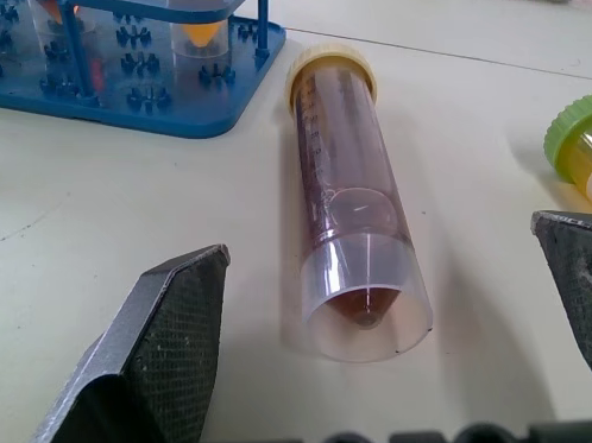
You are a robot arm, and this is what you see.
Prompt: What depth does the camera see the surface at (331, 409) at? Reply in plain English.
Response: The distance from the camera to the surface at (331, 409) is 10.0 centimeters.

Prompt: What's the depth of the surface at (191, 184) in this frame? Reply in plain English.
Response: The distance between the camera and the surface at (191, 184) comes out to 15.4 centimeters.

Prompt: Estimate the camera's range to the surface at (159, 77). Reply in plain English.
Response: The depth of the surface at (159, 77) is 19.9 centimeters.

